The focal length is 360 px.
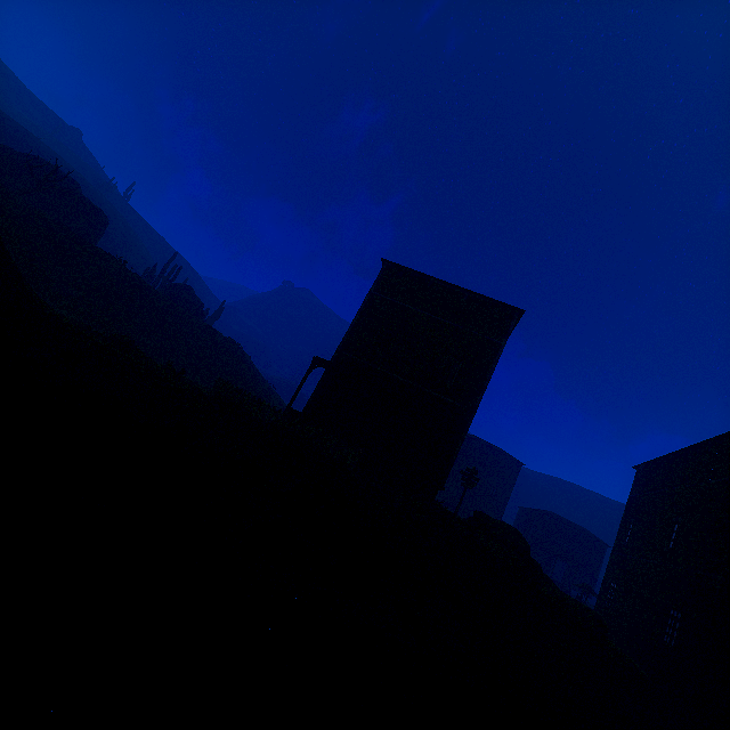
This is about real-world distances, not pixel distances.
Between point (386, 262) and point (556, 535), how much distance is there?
131ft

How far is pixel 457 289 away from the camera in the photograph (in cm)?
2052

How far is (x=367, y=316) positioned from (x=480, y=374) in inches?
273

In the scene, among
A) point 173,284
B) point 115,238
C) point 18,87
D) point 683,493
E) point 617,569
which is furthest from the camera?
point 18,87

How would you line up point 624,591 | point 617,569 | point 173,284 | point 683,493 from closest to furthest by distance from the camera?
point 683,493 < point 624,591 < point 617,569 < point 173,284

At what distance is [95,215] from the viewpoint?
111 feet

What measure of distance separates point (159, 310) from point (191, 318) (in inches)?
170

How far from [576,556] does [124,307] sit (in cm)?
5143

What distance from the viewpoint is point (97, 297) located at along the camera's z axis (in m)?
24.0

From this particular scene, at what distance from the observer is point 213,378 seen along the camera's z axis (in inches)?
1200

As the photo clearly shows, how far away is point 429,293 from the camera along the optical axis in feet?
67.9

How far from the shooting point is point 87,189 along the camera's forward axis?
51750 millimetres

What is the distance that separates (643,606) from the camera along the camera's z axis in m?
17.8

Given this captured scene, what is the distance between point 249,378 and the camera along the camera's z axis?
115ft

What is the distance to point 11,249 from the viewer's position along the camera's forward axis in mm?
20156

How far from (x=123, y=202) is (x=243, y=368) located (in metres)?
65.2

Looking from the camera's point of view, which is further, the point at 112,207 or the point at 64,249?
the point at 112,207

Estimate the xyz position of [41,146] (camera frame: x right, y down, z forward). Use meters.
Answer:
(-42.25, -28.54, 47.69)

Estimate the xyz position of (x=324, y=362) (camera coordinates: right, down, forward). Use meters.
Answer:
(-2.10, -0.15, 18.92)

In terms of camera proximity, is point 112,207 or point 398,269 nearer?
point 398,269

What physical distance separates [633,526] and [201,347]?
34.7m

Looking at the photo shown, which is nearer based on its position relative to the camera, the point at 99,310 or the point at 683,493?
the point at 683,493

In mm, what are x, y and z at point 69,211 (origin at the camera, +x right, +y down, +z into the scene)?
(-25823, -13384, 31844)
